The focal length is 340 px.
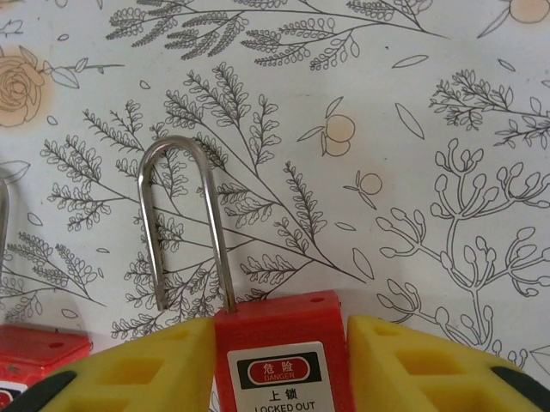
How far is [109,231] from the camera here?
11.9 cm

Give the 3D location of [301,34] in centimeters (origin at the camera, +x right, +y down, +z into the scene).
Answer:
(0.8, -5.6, 10.9)

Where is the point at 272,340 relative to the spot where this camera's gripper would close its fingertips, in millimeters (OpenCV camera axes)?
(-2, 2, 0)

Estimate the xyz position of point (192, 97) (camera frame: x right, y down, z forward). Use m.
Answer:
(-0.029, -0.037, 0.114)

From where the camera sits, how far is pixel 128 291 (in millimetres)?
119

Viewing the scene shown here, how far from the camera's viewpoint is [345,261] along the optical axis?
10.9cm

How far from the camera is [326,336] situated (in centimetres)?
9.2

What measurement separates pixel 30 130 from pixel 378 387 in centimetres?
14.0

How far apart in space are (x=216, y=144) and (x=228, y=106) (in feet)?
0.043

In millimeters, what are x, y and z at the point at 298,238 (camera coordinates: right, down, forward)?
(7, 11, 111)

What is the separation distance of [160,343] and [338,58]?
0.316 feet

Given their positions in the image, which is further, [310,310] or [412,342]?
[310,310]

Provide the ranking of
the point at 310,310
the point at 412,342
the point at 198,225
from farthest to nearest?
the point at 198,225 → the point at 310,310 → the point at 412,342

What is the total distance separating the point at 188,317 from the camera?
11.6 cm

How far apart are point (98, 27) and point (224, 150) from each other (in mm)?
64

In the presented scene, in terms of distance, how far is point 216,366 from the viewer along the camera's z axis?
96 mm

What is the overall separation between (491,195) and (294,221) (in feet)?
0.202

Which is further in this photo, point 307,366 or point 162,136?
point 162,136

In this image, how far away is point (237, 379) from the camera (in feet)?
0.313

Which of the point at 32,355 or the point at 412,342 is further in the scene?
the point at 32,355

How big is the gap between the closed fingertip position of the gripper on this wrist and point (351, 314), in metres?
0.028

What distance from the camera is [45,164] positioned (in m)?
0.121

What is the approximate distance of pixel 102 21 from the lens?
11.7cm

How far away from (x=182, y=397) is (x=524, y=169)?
0.367 feet

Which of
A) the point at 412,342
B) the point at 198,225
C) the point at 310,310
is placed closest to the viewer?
the point at 412,342

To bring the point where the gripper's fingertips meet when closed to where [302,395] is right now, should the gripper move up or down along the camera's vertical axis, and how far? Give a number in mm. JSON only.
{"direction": "down", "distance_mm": 18}

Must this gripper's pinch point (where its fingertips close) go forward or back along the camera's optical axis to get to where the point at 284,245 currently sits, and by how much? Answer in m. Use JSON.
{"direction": "forward", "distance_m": 0.018}
